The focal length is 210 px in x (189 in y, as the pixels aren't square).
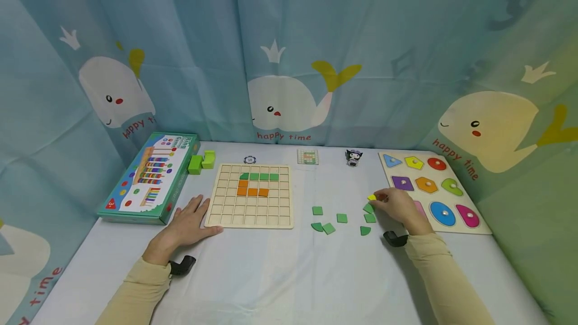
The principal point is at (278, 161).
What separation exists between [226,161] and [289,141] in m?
0.224

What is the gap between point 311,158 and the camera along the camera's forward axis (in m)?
0.709

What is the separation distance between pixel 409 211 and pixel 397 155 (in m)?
0.322

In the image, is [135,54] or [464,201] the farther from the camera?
[464,201]

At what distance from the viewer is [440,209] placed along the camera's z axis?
0.590m

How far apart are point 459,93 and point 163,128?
2.917 ft

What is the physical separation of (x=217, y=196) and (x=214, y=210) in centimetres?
4.5

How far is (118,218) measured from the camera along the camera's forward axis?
0.485 meters

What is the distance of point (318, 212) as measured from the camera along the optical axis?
0.576 meters

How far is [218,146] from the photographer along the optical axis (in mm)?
722

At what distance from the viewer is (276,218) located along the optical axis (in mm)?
557

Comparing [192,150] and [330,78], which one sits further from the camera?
[192,150]

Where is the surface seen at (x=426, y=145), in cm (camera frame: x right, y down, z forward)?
(52.3, -6.4, 75.6)

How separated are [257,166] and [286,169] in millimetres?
92

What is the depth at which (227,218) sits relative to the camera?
55.0 cm

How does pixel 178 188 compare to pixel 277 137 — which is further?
pixel 277 137

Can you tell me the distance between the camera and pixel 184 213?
511 millimetres

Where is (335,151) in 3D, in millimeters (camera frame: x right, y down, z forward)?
(196, -41, 736)

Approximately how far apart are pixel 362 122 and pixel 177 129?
1.940ft

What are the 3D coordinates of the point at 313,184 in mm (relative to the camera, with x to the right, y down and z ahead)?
(105, 75, 641)

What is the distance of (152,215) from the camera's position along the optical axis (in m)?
0.496
